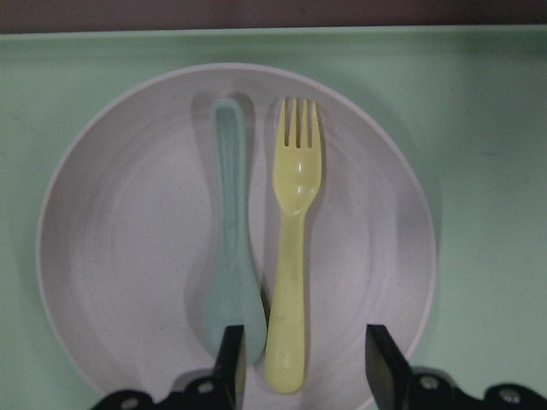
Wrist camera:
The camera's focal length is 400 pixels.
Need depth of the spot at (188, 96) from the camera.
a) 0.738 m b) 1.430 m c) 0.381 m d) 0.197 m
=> d
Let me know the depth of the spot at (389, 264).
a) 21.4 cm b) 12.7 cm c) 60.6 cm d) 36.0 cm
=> a
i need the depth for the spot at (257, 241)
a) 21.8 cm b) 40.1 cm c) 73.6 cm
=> a
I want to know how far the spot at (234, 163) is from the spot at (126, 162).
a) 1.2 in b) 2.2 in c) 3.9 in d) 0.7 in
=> b
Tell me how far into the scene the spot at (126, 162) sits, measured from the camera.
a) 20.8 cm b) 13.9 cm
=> a
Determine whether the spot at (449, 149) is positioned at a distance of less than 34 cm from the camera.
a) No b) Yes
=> b
